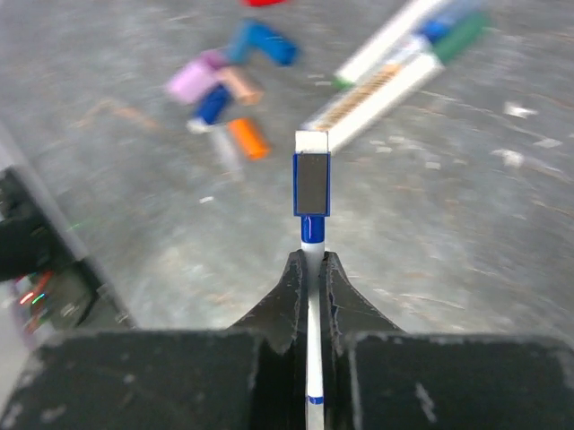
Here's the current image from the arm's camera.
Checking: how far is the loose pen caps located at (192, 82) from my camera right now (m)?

0.289 m or so.

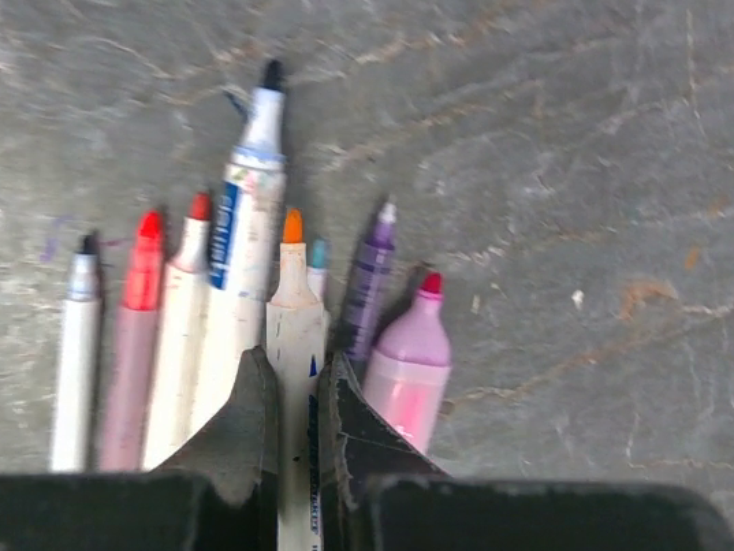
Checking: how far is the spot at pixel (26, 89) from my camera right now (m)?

0.140 m or so.

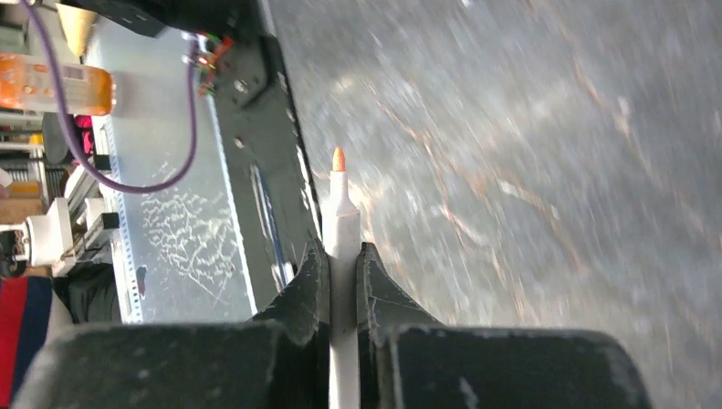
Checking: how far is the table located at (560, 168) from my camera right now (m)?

0.196 m or so.

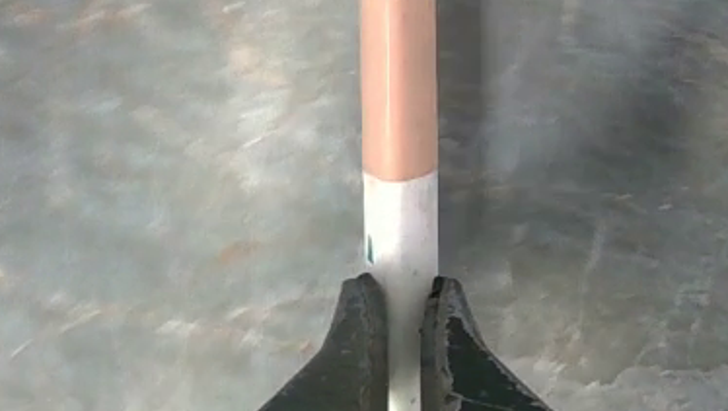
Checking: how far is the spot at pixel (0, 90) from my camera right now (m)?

0.180 m or so.

